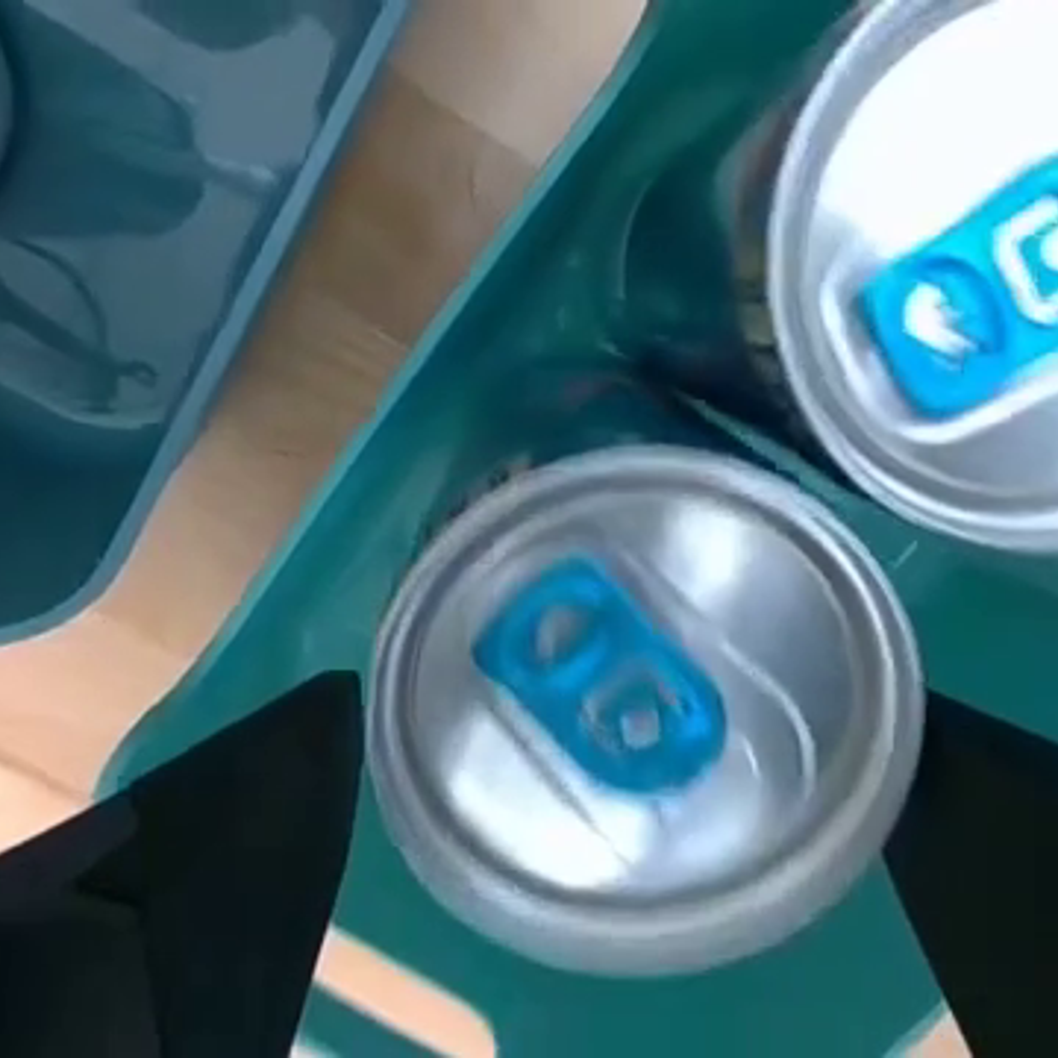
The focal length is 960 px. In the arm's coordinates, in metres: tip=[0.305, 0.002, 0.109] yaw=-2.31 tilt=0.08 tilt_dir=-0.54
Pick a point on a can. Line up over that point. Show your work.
Can: pixel (645, 715)
Where the gripper would land: (612, 697)
Gap right in the image ~ 0.002 m
Gap up in the image ~ 0.007 m
Image right, in the arm's axes = (cos(yaw), sin(yaw)) = (cos(-2.31), sin(-2.31)) = (-0.674, -0.739)
Image up, in the arm's axes = (-sin(yaw), cos(yaw)) = (0.739, -0.674)
Move = gap right * image right + gap up * image up = 0.002 * (-0.674, -0.739) + 0.007 * (0.739, -0.674) = (0.004, -0.006) m
Target = tip + move = (0.305, 0.002) + (0.004, -0.006) = (0.309, -0.004) m
Distance to move = sqrt(0.004**2 + (-0.006)**2) = 0.007 m
Lined up to begin with (within 0.02 m)? 0.007 < 0.02, so yes
